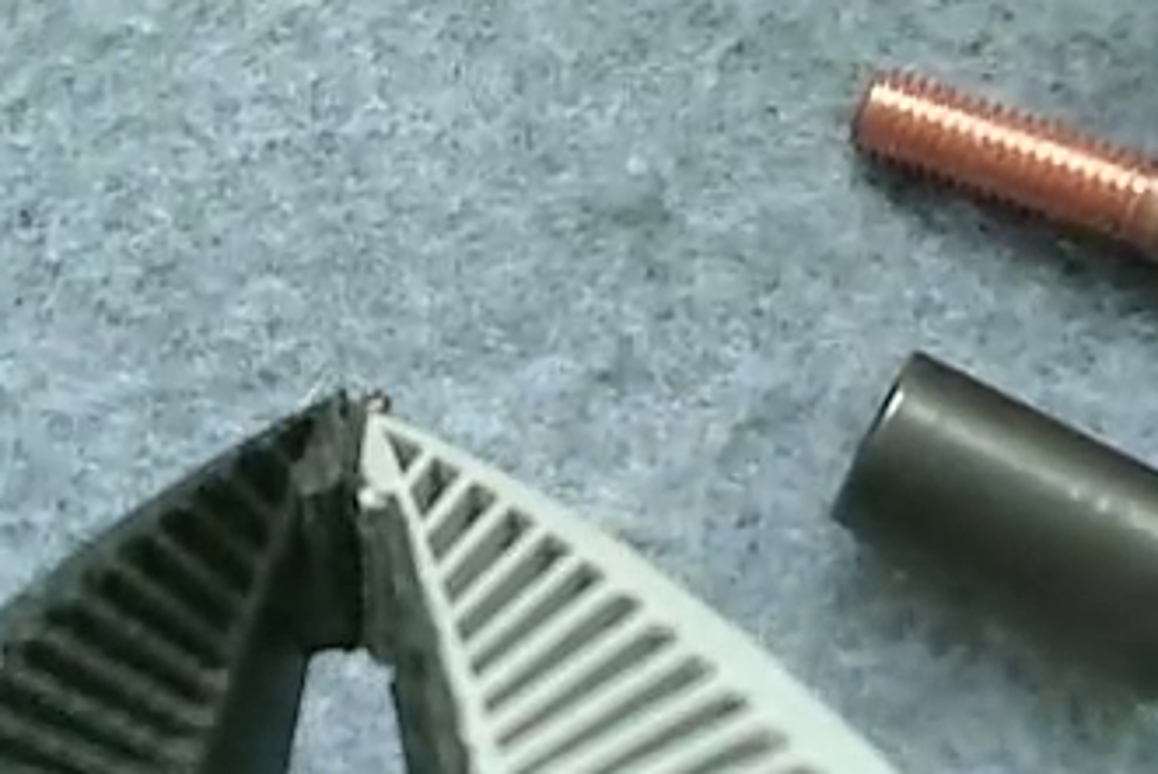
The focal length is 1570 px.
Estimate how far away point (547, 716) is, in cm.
9.4
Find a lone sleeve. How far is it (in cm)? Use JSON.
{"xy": [1058, 520], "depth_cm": 13.7}
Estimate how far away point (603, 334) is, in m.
0.165
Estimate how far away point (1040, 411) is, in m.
0.154
